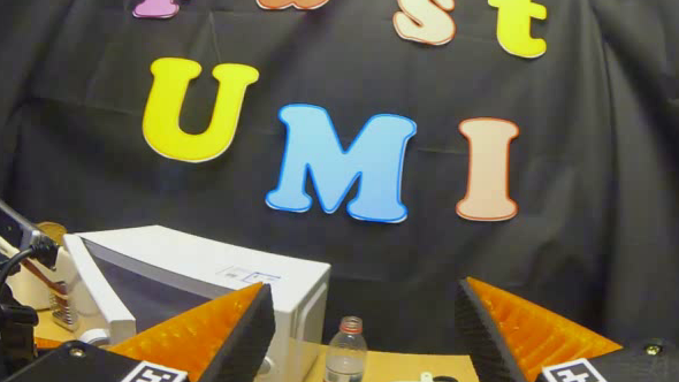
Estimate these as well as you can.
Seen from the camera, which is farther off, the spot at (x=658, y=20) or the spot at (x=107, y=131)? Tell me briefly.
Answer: The spot at (x=107, y=131) sits farther back.
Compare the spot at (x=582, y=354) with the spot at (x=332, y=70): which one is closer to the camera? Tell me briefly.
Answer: The spot at (x=582, y=354) is closest.
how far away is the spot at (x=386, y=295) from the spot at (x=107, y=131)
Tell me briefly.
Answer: Around 92.8 centimeters, point to point.
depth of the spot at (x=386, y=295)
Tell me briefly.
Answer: Maybe 86.8 centimeters.
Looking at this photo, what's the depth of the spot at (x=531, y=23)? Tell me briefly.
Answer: Roughly 82.7 centimeters from the viewpoint.
